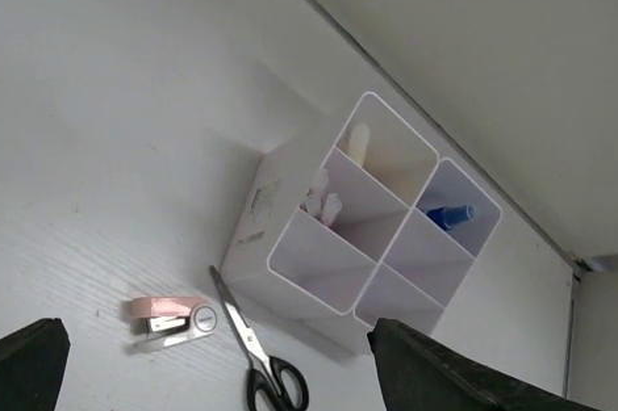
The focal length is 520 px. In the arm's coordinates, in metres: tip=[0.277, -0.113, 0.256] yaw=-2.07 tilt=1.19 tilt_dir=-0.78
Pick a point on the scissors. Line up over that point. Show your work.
Scissors: at (266, 370)
Spot straight below the gripper: (24, 362)
Error right in the image ≈ 0.204 m
Error up in the image ≈ -0.004 m
Image right, in the arm's axes = (cos(yaw), sin(yaw)) = (cos(-2.07), sin(-2.07)) = (-0.479, -0.878)
Image up, in the arm's axes = (-sin(yaw), cos(yaw)) = (0.878, -0.479)
Move = error right × image right + error up × image up = 0.204 × (-0.479, -0.878) + (-0.004) × (0.878, -0.479) = (-0.101, -0.177) m
Goal = tip + move = (0.277, -0.113) + (-0.101, -0.177) = (0.176, -0.290) m
Distance to move = √((-0.101)² + (-0.177)²) = 0.204 m
Lined up already (within 0.02 m)? 0.204 ≥ 0.02, so no
